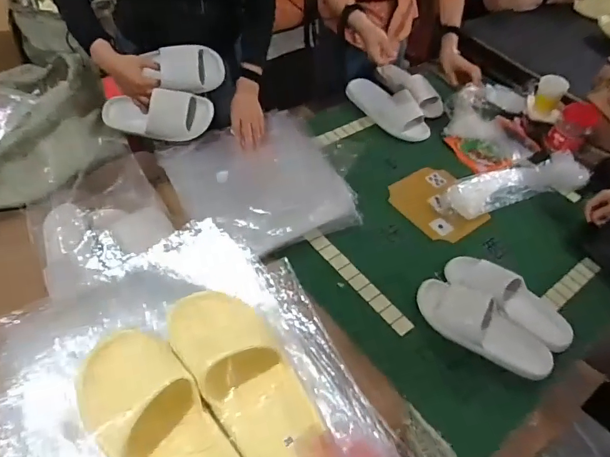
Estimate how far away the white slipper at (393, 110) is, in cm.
137.6
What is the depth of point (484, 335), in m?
0.85
